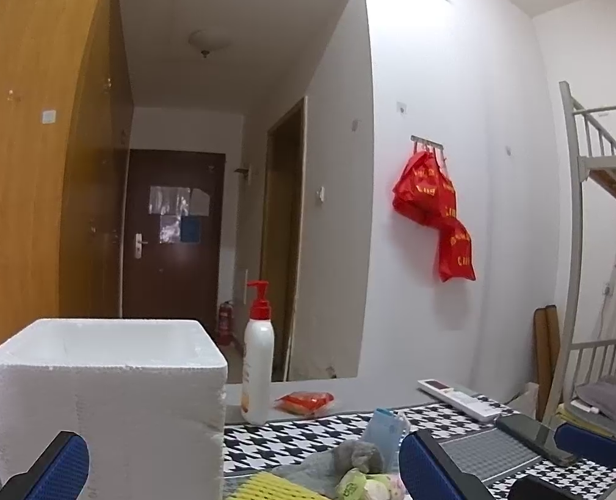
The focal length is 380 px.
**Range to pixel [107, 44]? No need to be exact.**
66 inches

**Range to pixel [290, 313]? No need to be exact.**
96 inches

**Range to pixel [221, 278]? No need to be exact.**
157 inches

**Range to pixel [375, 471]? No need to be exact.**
13 inches

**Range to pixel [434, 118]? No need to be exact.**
69 inches

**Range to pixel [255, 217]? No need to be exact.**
131 inches

